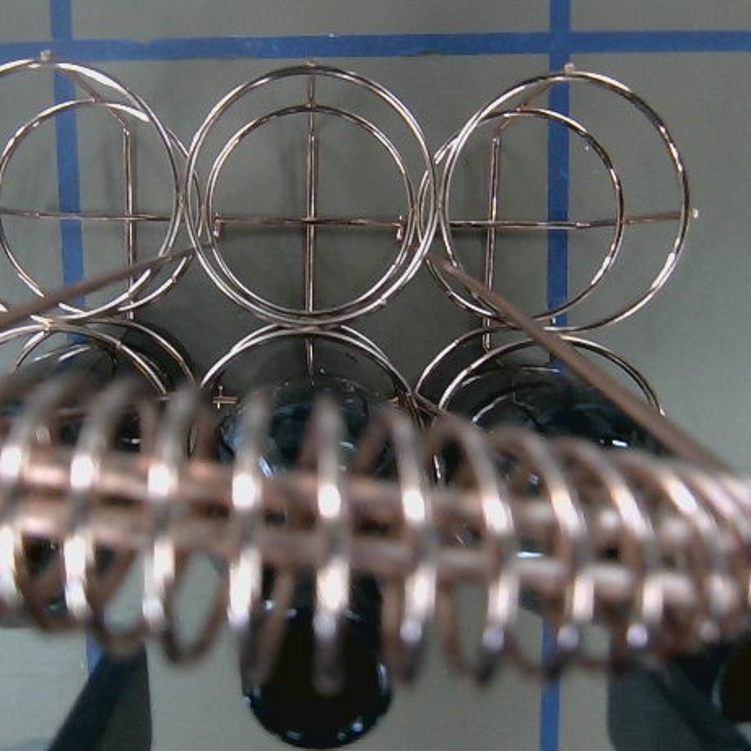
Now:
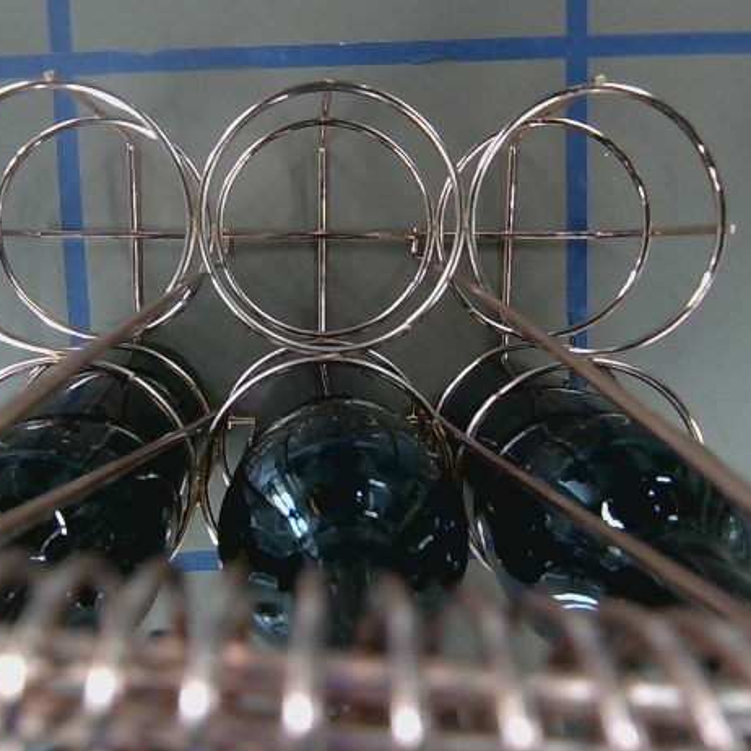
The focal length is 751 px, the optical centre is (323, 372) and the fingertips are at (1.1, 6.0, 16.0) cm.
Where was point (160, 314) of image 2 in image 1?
[149, 289]
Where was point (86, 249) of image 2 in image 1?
[83, 231]
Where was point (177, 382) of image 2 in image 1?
[167, 358]
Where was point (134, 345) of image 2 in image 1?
[125, 321]
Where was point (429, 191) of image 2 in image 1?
[409, 174]
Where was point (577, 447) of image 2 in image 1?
[539, 410]
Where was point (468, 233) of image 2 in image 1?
[442, 212]
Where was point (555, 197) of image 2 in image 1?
[537, 190]
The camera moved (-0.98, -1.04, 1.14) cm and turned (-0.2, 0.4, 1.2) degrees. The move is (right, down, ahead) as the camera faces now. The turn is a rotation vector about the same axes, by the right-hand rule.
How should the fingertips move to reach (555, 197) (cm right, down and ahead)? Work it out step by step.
Same point in image 1: (537, 190)
Lens distortion: small
Corrected for the turn = (537, 190) rotated by (0.2, -0.4, -1.2) degrees = (528, 183)
Disparity in x = 528 - 555 = -27 px
Pixels from centre = 528 - 323 = 205 px
Depth = (focal length * move right - pixels from centre * move ahead) / disparity = (751 * (-0.98) - 205 * 1.14) / (-27) = (-735.98 - 233.7) / (-27) = -969.68 / (-27) = 35.9 cm
Right of the camera = (x - centre x) * depth / focal length = (555 - 323) * 35.9 / 751 = 11.1 cm
Down from the camera = (y - centre y) * depth / focal length = (197 - 372) * 35.9 / 751 = -8.4 cm
Offset = (right, down, depth) - fingertips = (11.1, -8.4, 35.9) - (1.1, 6.0, 16.0) = (10.0, -14.4, 19.9) cm
If I closed now, would that point be between the fingertips? no
